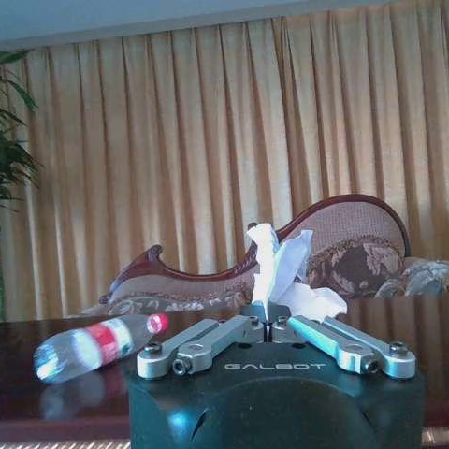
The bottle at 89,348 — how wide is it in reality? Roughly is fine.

Approximately 60 millimeters

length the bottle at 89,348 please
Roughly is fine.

Approximately 222 millimeters

